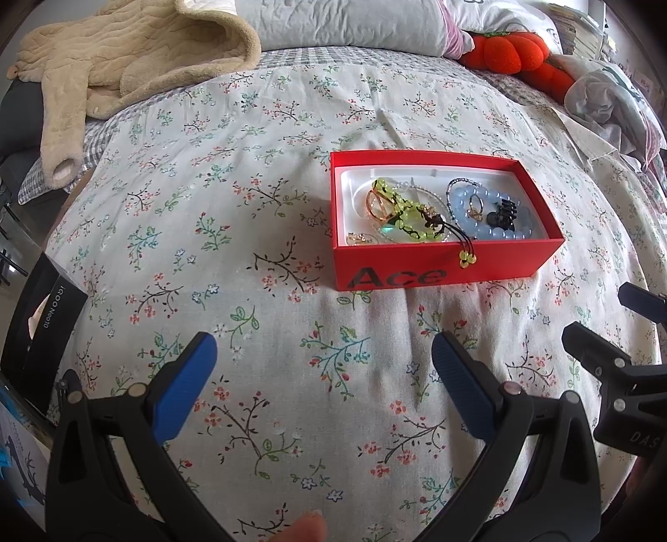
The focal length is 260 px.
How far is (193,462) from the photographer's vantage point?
0.374ft

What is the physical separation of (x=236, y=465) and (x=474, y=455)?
15.2cm

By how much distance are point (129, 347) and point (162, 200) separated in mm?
162

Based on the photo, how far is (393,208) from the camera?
15.6 cm

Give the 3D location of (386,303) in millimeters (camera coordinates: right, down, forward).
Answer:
(46, 29, 178)

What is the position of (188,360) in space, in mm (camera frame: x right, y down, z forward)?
(-49, 36, 80)

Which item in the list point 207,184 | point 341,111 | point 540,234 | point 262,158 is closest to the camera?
point 540,234

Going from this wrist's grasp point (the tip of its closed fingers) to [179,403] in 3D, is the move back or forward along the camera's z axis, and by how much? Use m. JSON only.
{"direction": "back", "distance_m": 0.063}

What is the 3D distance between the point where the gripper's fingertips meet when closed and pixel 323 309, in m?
0.047

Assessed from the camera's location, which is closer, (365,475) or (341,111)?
(365,475)

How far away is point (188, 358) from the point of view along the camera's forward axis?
8.1 centimetres

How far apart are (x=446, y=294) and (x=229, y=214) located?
19.9 cm

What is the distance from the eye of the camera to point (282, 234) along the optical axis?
20.6 centimetres

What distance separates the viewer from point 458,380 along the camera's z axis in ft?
0.257

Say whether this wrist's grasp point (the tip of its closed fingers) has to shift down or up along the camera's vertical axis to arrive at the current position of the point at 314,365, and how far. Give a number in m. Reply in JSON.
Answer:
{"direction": "down", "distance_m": 0.032}

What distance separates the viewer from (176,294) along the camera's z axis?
0.179 metres

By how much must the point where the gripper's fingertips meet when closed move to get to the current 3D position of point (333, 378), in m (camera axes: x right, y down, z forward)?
(0.007, 0.039, 0.022)

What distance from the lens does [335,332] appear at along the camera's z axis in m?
0.167

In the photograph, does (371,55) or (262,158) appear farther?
(371,55)

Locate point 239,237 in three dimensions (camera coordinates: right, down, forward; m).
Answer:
(-0.069, -0.022, 0.208)

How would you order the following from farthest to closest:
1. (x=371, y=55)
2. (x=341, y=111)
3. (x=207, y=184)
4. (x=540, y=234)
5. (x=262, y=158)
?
(x=371, y=55), (x=341, y=111), (x=262, y=158), (x=207, y=184), (x=540, y=234)

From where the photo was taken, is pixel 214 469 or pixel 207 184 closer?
pixel 214 469

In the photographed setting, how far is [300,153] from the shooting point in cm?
27.0

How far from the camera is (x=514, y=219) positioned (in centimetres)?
15.8

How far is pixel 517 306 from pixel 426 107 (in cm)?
33.5

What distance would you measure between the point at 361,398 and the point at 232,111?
43.0 cm

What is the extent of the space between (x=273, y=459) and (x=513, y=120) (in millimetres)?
574
